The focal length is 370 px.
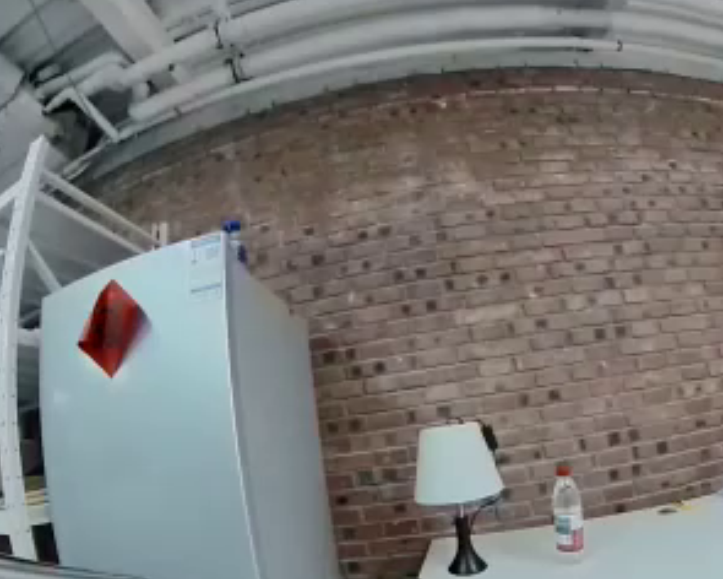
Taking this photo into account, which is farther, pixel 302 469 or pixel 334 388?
pixel 334 388

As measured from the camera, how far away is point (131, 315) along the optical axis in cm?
69.0

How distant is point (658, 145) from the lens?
129.0 centimetres

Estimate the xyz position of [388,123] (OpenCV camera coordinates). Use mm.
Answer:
(99, -674, 1520)

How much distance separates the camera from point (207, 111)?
171.9 centimetres

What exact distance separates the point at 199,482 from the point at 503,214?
1225mm

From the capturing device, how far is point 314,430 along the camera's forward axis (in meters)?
1.040

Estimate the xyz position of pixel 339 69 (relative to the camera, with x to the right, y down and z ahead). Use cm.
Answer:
(-9.6, -86.9, 145.2)

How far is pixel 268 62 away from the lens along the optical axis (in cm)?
141.1

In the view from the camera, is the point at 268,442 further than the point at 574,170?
No

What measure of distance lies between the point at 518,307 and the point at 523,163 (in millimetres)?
580

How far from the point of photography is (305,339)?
1167mm

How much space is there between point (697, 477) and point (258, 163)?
2.034 metres

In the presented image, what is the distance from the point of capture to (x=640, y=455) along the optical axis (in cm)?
91.4

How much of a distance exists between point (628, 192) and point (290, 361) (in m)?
1.350

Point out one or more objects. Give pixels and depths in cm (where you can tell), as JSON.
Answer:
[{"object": "small clear plastic bottle", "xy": [567, 509]}, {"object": "red brick wall", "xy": [594, 298], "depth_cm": 112.8}, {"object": "white-shaded table lamp", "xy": [464, 477], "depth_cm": 69.0}, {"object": "white desk", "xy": [719, 560], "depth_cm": 40.6}, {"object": "tall white cabinet", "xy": [189, 482], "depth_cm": 57.1}]

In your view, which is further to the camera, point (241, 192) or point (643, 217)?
point (241, 192)

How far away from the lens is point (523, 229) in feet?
4.127
